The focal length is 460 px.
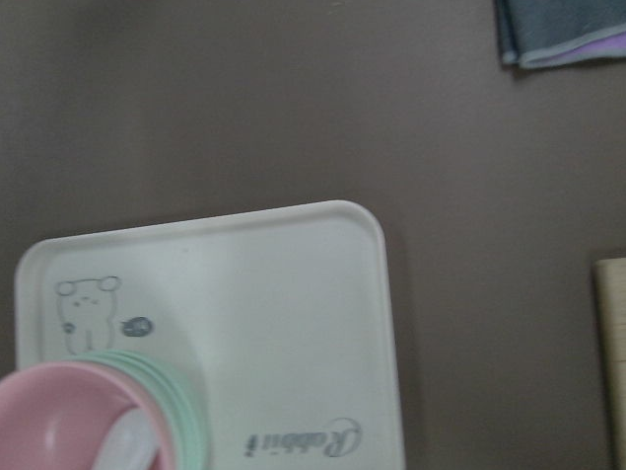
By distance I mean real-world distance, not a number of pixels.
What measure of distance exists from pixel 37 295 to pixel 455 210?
352 millimetres

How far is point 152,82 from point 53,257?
17.1 cm

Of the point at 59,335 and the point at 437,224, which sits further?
the point at 59,335

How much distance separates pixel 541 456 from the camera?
307 mm

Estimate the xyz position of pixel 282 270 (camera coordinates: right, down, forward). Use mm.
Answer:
(-24, 27, 351)

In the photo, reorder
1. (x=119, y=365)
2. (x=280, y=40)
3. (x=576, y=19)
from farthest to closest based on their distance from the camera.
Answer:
(x=280, y=40) > (x=576, y=19) > (x=119, y=365)

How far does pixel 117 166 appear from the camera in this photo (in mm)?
387

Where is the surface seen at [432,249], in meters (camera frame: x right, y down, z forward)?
(0.087, 0.010, 0.330)

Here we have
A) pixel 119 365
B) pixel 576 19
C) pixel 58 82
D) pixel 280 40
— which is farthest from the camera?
pixel 58 82

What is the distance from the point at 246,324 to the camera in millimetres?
354

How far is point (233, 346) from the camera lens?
355 mm

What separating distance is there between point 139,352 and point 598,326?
34.1 cm

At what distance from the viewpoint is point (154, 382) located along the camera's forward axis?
11.35 inches

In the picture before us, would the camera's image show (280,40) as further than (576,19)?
Yes

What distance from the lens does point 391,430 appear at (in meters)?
0.324

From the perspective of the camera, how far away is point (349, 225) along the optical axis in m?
0.342

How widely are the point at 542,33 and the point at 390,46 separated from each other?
0.105 m

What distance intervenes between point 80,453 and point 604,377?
0.369 metres

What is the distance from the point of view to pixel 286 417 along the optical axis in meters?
0.343

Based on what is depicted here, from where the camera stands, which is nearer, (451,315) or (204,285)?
(451,315)

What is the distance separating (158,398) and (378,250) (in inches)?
6.95

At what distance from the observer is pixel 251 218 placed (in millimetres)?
355

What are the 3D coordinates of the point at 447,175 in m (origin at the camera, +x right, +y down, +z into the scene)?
(0.098, -0.043, 0.332)
